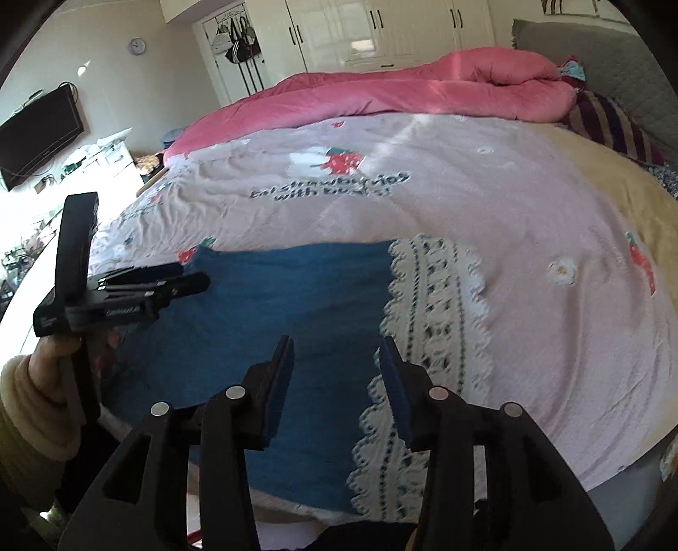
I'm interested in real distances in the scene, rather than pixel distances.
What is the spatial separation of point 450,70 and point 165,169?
127.7 centimetres

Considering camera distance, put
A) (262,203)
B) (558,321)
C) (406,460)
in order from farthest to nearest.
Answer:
(262,203), (558,321), (406,460)

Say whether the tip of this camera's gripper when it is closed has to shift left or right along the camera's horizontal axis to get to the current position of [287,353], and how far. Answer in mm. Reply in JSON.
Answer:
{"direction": "left", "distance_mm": 22}

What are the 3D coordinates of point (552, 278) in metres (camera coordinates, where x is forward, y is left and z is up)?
(0.169, -0.189, 0.001)

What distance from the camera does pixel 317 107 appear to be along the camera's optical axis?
61.9 cm

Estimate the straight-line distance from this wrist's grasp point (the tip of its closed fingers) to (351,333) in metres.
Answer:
0.036

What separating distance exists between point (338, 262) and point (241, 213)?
0.239 m

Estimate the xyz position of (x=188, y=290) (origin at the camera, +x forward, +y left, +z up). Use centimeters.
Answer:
(19.6, 12.6, -1.0)

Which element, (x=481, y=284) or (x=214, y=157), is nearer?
(x=481, y=284)

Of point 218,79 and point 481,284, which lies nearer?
point 481,284

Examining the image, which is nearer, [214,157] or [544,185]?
[544,185]

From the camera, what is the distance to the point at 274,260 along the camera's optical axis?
0.236m

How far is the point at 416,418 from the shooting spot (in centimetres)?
6.9

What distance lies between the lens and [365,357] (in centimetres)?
15.2

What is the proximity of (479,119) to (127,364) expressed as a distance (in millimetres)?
800

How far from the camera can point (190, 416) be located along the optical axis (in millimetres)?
68

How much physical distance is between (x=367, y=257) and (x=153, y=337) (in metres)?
0.233

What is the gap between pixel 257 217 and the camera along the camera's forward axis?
0.352 meters

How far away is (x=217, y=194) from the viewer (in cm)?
45.7

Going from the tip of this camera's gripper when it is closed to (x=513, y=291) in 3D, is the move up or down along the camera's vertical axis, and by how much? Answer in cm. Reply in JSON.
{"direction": "up", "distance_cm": 2.7}

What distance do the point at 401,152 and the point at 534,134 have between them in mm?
375

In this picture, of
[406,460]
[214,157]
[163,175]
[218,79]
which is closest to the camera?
[406,460]

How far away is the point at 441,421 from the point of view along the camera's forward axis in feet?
0.205

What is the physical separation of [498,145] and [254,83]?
3436 millimetres

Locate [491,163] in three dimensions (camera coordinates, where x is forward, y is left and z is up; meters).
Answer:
(0.306, -0.229, 0.170)

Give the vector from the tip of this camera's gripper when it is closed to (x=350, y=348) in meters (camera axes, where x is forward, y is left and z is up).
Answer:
(0.029, -0.008, -0.006)
